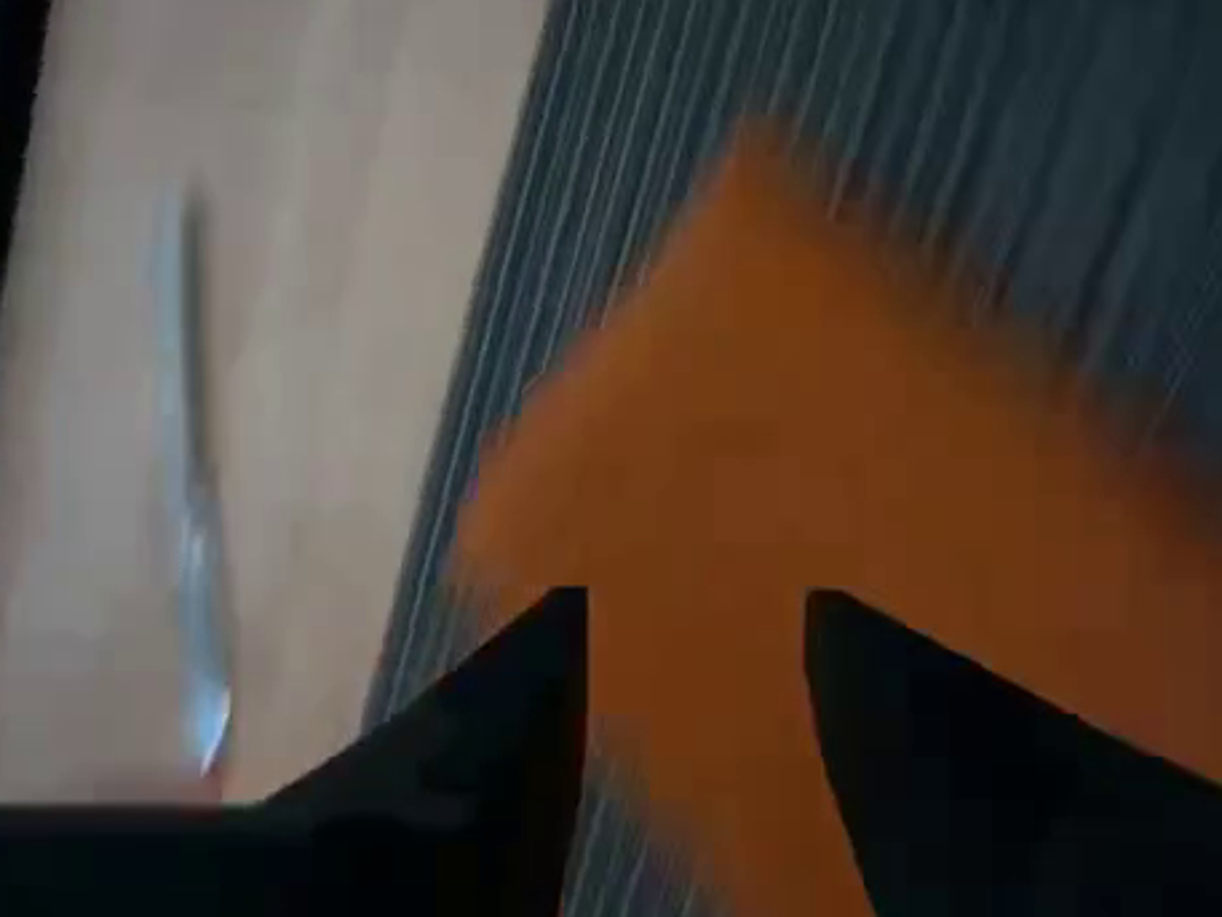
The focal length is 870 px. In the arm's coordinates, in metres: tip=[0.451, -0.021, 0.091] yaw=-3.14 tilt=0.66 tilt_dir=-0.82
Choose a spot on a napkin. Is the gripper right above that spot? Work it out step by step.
Napkin: pixel (902, 495)
Where the gripper would land: (852, 609)
Offset right in the picture: about 0.012 m
Offset up in the picture: about 0.024 m
Picture right, in the arm's axes = (cos(yaw), sin(yaw)) = (cos(-3.14), sin(-3.14)) = (-1.000, -0.002)
Picture up, in the arm's axes = (-sin(yaw), cos(yaw)) = (0.002, -1.000)
Move = offset right * picture right + offset up * picture up = 0.012 * (-1.000, -0.002) + 0.024 * (0.002, -1.000) = (-0.012, -0.024) m
Goal = tip + move = (0.451, -0.021) + (-0.012, -0.024) = (0.439, -0.045) m
Length of the move = sqrt((-0.012)^2 + (-0.024)^2) = 0.027 m
Lined up (within 0.02 m)? 0.027 >= 0.02, so no
